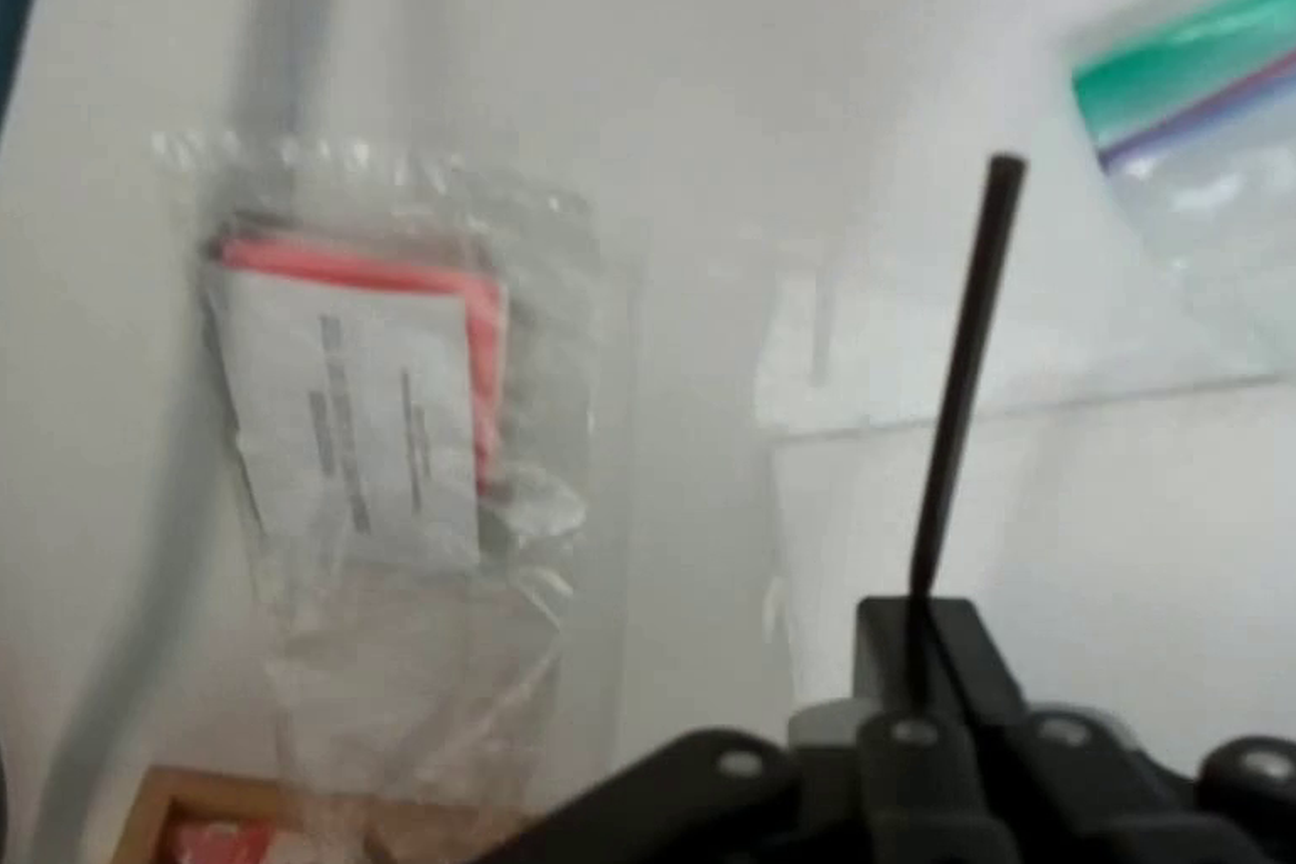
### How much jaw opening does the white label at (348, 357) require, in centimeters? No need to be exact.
~4cm.

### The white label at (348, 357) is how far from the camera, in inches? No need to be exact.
~8in.

